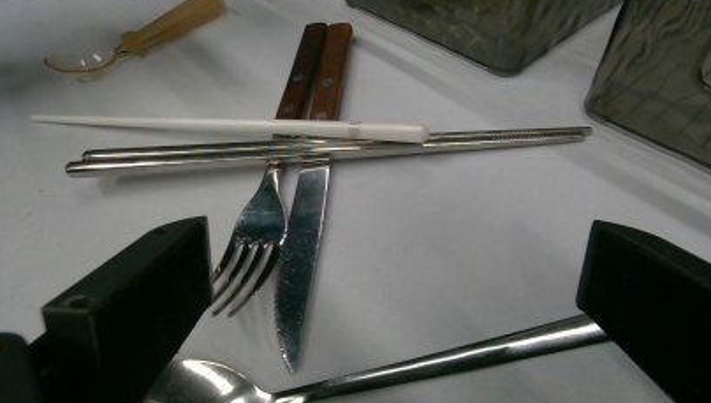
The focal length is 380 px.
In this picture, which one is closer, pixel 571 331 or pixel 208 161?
pixel 571 331

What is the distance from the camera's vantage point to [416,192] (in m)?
0.165

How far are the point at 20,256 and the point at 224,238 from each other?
0.322 feet

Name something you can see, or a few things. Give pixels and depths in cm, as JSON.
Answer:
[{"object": "white chopstick", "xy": [227, 125], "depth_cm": 20.1}, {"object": "fork", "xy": [250, 227], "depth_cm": 16.2}]

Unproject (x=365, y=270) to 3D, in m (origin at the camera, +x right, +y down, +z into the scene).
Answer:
(0.004, 0.026, 0.146)

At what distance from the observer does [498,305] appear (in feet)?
0.430

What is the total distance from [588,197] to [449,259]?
2.48 inches

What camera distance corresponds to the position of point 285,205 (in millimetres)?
169

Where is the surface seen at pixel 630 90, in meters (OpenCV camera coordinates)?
(0.116, -0.047, 0.160)

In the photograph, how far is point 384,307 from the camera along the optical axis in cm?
13.6

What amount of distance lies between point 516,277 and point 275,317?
8.7 centimetres

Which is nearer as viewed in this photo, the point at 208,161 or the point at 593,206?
the point at 593,206

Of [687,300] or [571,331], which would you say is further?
[571,331]

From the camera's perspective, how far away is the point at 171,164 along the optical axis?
0.587 ft

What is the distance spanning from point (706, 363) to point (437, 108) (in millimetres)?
155

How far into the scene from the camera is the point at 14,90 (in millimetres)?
269

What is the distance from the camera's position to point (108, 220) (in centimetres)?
18.0

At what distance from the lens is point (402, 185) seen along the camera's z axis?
169mm
